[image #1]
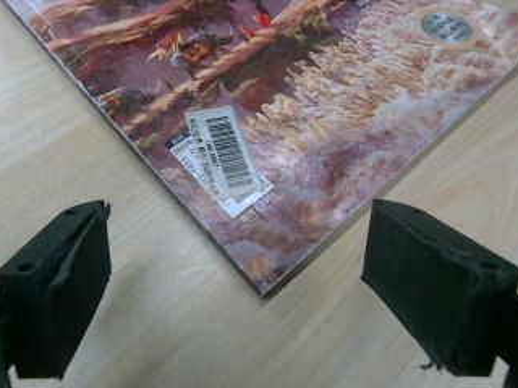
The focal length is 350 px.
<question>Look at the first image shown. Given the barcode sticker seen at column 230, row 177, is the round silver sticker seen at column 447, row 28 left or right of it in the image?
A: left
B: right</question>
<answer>B</answer>
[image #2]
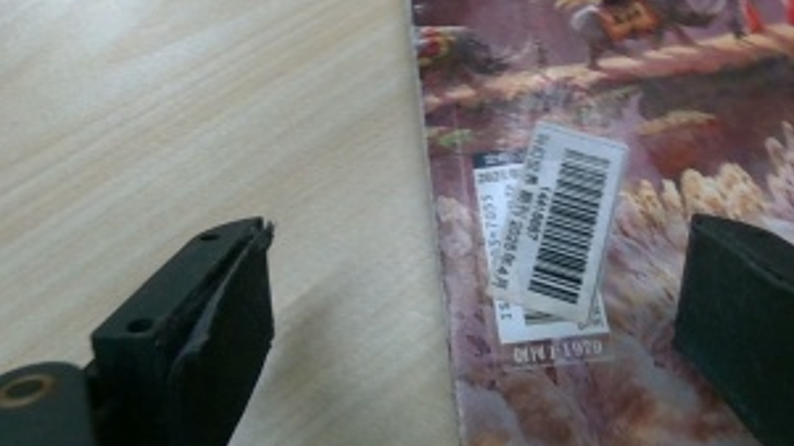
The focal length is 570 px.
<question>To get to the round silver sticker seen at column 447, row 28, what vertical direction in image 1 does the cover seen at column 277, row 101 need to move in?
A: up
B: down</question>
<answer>A</answer>
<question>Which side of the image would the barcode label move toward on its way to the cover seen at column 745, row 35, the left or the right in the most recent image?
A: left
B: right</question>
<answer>B</answer>
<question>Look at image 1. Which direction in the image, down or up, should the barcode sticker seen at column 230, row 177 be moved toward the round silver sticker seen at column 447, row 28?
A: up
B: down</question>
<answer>A</answer>
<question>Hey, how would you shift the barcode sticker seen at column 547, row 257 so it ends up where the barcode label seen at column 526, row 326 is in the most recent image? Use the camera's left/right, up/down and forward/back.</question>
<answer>5 mm to the left; 13 mm down; 5 mm back</answer>
